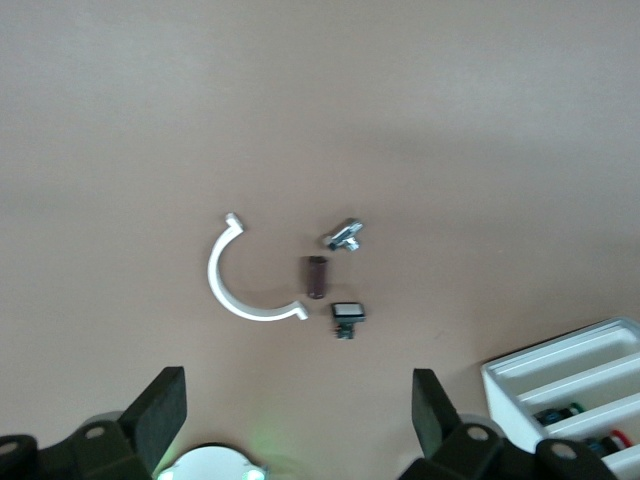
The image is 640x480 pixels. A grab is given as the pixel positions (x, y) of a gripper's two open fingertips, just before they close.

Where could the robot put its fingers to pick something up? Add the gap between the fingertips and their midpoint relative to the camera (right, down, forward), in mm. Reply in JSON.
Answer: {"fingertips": [[327, 315], [365, 311]], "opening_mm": 62, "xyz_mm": [38, 112, 631]}

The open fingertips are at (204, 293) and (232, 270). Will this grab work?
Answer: Yes

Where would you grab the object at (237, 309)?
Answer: [[216, 300], [234, 289]]

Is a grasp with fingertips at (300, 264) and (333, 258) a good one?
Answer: Yes

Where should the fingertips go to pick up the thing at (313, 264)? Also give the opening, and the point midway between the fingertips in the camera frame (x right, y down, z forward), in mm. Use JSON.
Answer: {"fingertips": [[301, 275], [330, 275]], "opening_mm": 45, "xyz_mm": [-11, 49, 602]}

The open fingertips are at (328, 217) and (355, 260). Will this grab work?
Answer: Yes

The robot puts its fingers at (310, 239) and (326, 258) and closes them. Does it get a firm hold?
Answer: No

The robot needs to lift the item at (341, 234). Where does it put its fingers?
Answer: [[336, 222], [355, 252]]

